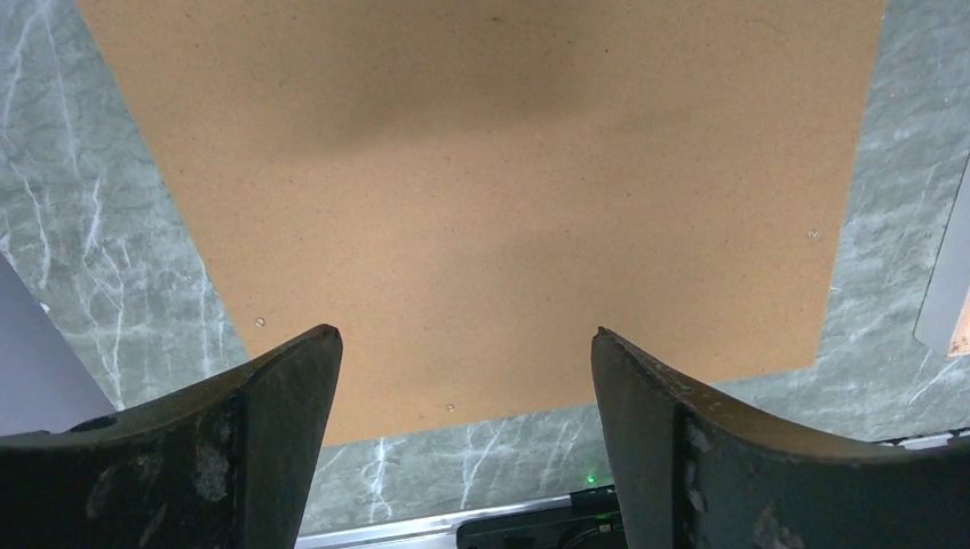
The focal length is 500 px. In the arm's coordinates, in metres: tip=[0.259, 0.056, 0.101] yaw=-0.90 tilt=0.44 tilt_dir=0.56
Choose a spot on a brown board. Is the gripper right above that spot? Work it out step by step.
Brown board: at (476, 177)
Going straight down, the gripper lands at: (462, 230)
Error right in the picture: about 0.006 m
Error up in the picture: about 0.025 m
Picture right, in the arm's axes = (cos(yaw), sin(yaw)) = (cos(-0.90), sin(-0.90)) = (0.622, -0.783)
Picture up, in the arm's axes = (-sin(yaw), cos(yaw)) = (0.783, 0.622)
Move = error right * picture right + error up * picture up = 0.006 * (0.622, -0.783) + 0.025 * (0.783, 0.622) = (0.023, 0.011) m
Target = tip + move = (0.259, 0.056) + (0.023, 0.011) = (0.282, 0.067) m
Length of the move = sqrt(0.023^2 + 0.011^2) = 0.025 m
Lined up (within 0.02 m)? 0.025 >= 0.02, so no
